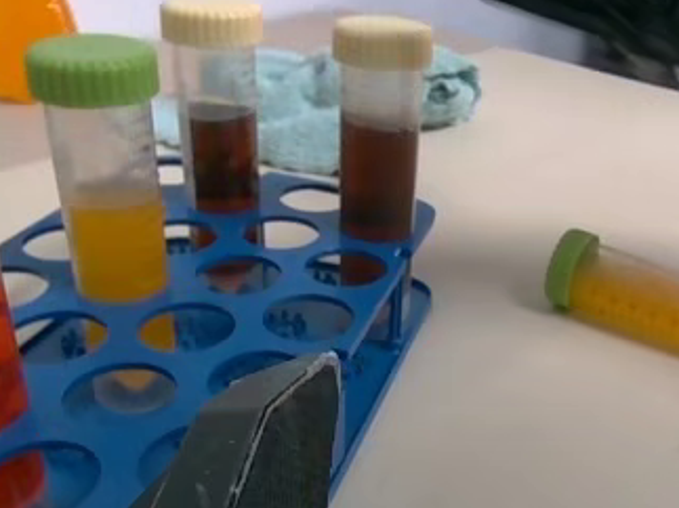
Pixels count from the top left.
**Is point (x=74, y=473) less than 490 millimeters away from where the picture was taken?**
yes

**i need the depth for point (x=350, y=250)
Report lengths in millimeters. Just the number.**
300

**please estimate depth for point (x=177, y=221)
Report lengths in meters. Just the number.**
0.319

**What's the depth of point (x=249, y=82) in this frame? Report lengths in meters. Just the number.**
0.310

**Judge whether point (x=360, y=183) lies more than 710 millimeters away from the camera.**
no

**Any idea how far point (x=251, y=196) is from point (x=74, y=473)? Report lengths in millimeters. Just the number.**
144

